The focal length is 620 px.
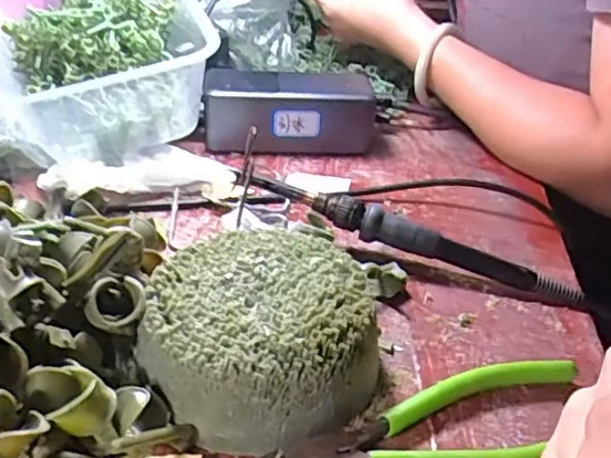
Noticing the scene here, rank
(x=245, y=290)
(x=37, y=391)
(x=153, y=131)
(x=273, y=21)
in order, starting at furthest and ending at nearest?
1. (x=273, y=21)
2. (x=153, y=131)
3. (x=245, y=290)
4. (x=37, y=391)

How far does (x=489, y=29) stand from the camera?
508 mm

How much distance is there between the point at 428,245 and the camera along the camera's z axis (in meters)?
0.362

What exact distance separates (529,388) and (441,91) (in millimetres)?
309

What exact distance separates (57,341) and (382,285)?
0.169 metres

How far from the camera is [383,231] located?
14.28 inches

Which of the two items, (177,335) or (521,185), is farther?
(521,185)

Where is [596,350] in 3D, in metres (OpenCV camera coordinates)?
(0.150, 0.062, 0.321)

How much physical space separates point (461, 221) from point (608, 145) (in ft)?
0.371

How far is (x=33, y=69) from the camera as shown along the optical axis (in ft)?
1.468

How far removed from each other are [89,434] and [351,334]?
0.358 feet

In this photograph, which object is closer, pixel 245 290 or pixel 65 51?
pixel 245 290

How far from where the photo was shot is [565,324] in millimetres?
337

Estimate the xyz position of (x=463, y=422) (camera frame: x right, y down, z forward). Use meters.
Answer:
(0.070, 0.086, 0.277)

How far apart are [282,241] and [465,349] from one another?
108 mm

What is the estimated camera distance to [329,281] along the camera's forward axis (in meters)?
0.280

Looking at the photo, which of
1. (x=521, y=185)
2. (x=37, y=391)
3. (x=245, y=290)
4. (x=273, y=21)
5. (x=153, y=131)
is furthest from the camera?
(x=273, y=21)

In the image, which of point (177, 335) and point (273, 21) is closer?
point (177, 335)

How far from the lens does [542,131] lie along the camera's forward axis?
465 mm

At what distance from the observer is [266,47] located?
23.40 inches

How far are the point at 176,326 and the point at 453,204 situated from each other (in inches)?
9.89

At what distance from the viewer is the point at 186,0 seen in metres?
0.442

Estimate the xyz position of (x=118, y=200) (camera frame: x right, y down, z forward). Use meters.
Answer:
(-0.121, -0.018, 0.403)
